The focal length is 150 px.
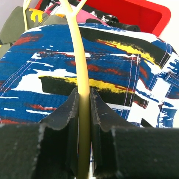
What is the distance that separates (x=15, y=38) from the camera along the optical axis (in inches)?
10.37

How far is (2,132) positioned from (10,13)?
412 mm

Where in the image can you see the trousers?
(120, 71)

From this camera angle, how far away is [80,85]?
0.458 feet

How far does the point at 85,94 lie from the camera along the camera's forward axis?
13.6cm

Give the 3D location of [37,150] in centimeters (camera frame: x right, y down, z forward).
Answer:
(-1.3, 1.5, 3.6)

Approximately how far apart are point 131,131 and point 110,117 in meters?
0.052

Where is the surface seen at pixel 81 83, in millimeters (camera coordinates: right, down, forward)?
(-9, -5, 140)

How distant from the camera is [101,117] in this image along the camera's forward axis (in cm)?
8.9

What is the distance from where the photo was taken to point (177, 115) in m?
0.306

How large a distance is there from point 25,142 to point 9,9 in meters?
0.415

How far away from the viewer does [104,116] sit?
9.2 cm

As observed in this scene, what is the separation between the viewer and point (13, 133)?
0.122ft

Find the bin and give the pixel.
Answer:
[146, 16]

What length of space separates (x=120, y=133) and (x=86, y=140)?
0.074 m

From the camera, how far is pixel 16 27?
267mm
